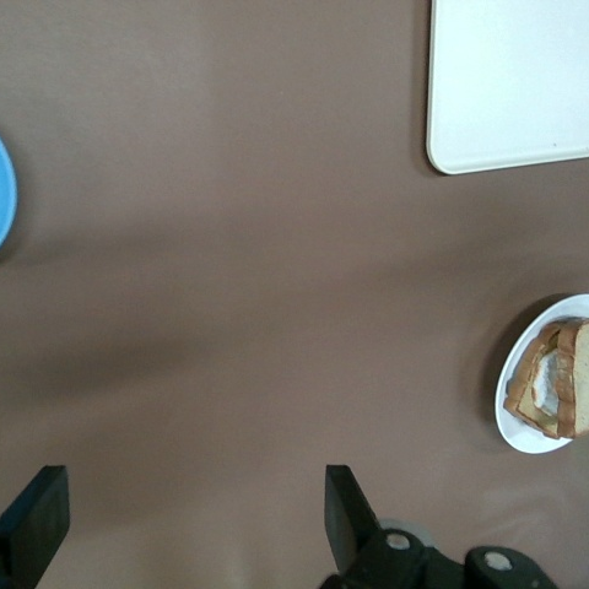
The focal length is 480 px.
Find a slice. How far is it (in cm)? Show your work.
Location: (584, 368)
Edges: (582, 319), (587, 432)
Span in the image = √((587 − 582)² + (432 − 319)²) = 113 px
Physical span ≈ 14.0 cm
Depth = focal length × physical span ÷ span in the image = 480 × 14.0 ÷ 113 = 59.5 cm
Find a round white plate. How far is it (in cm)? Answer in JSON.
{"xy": [522, 436], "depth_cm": 61.5}
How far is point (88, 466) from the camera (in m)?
0.454
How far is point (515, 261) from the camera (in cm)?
57.0
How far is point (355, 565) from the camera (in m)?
0.099
